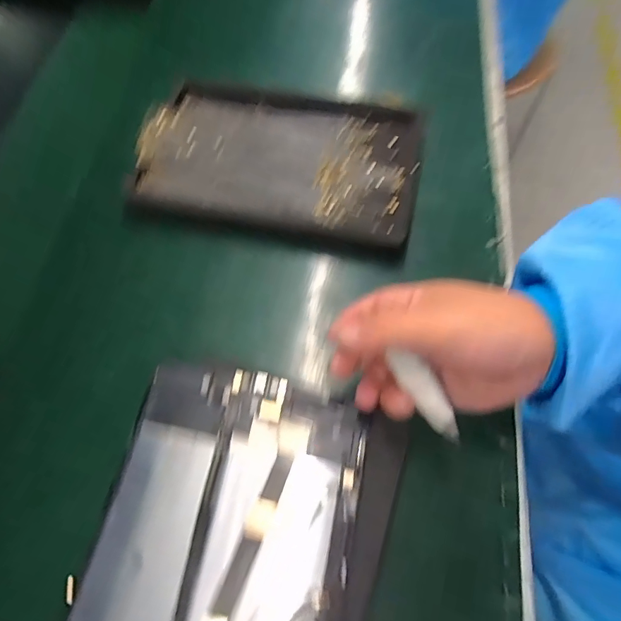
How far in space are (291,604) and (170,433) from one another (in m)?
0.12

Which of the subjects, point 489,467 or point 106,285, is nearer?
point 489,467

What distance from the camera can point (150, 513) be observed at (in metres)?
0.26

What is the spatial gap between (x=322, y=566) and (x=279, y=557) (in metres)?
0.03

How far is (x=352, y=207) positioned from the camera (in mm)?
366

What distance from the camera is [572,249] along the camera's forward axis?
225mm

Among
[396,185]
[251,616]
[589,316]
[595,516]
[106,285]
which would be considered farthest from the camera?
[106,285]

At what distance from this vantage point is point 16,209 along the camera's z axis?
43.8cm

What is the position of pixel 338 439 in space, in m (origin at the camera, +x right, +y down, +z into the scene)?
(0.018, 0.082, 0.271)

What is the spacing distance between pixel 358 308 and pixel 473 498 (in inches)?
6.02

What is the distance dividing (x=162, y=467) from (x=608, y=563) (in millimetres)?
260

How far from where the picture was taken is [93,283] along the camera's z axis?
0.46 m

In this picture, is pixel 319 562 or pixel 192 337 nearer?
pixel 319 562

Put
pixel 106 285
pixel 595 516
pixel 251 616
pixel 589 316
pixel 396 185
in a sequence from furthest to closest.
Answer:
1. pixel 106 285
2. pixel 396 185
3. pixel 595 516
4. pixel 251 616
5. pixel 589 316

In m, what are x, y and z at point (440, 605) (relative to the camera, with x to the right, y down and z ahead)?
(0.080, 0.182, 0.262)

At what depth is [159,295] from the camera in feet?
1.59

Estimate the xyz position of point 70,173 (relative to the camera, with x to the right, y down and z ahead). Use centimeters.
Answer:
(-24.4, -14.0, 43.4)

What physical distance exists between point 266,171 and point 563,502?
0.34 metres

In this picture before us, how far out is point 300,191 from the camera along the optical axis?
0.37m

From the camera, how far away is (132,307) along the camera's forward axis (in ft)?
1.57

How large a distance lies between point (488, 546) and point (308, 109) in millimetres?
386

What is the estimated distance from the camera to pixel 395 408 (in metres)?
0.23
